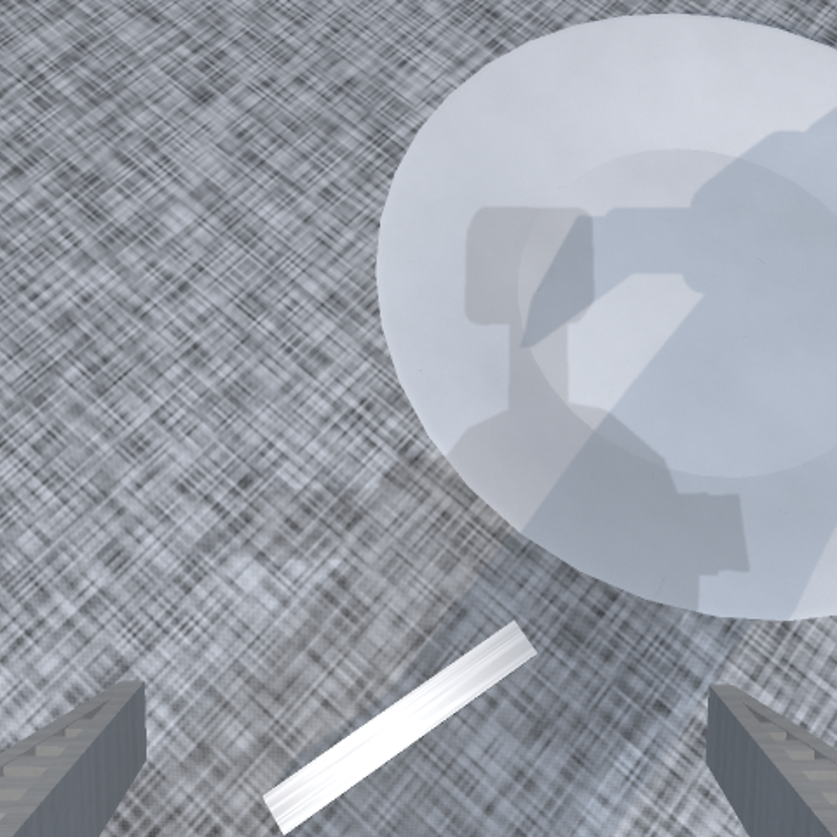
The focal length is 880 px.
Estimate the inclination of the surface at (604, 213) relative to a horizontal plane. 0°
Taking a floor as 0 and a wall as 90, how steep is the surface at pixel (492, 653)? 0°
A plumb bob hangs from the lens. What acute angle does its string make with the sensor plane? 67°
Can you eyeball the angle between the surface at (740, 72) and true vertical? 66°
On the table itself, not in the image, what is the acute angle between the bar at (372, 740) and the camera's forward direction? 52°
